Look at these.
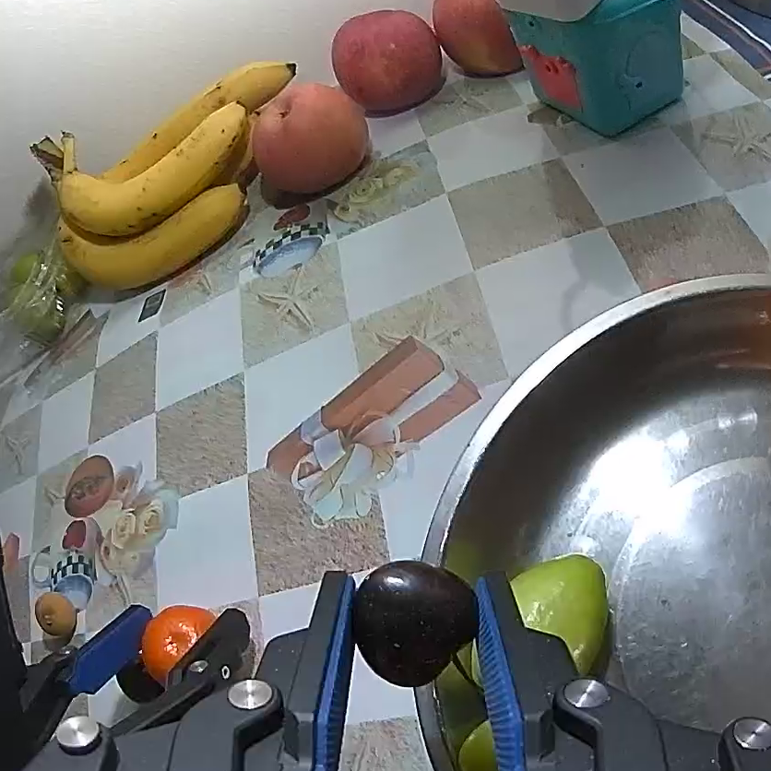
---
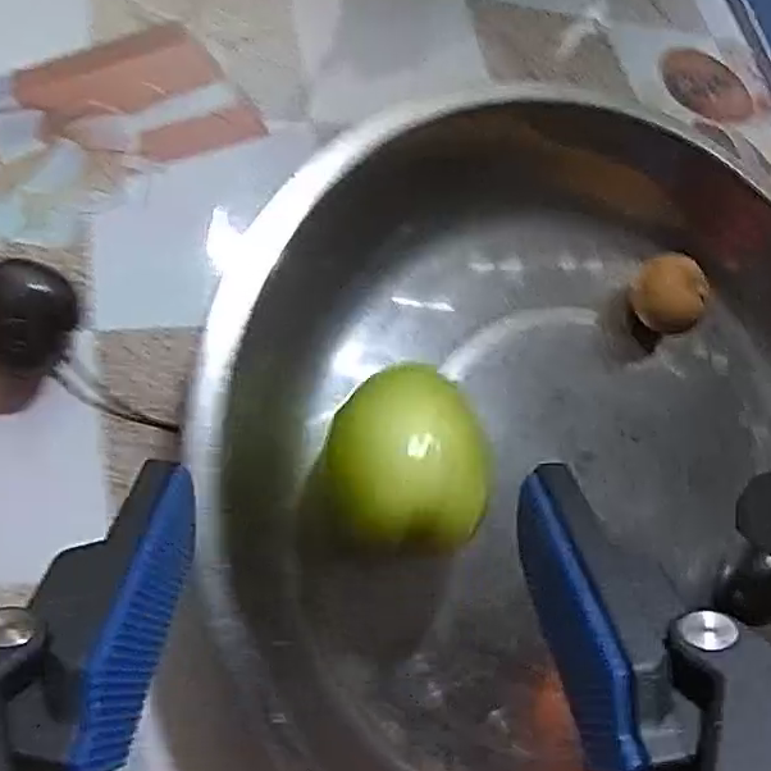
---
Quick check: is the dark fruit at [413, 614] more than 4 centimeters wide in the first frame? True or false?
False.
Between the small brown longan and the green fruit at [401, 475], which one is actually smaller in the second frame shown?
small brown longan
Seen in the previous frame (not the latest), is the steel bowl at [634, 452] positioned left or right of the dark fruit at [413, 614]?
right
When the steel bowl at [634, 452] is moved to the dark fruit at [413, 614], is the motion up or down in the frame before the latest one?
down
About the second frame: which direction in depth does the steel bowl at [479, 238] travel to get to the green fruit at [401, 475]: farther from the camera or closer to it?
closer
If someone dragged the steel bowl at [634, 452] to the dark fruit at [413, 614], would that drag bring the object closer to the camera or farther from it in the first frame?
closer
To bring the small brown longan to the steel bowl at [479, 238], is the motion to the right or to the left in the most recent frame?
left
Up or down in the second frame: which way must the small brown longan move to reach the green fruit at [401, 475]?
down
